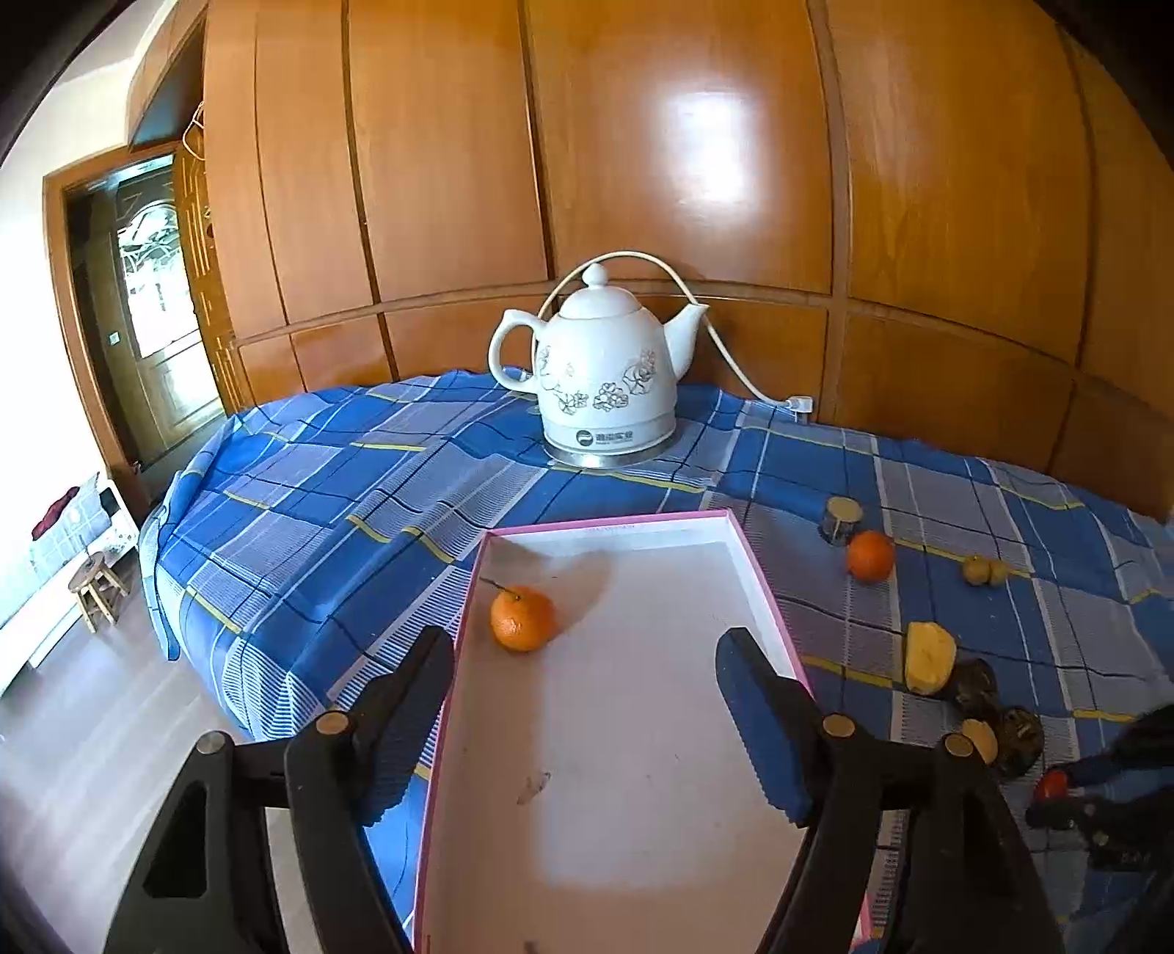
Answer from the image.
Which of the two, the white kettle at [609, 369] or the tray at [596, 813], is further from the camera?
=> the white kettle
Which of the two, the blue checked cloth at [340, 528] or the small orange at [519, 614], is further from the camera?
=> the blue checked cloth
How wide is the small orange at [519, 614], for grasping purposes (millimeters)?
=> 39 millimeters
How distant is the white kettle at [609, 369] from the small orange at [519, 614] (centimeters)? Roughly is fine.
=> 25 centimeters
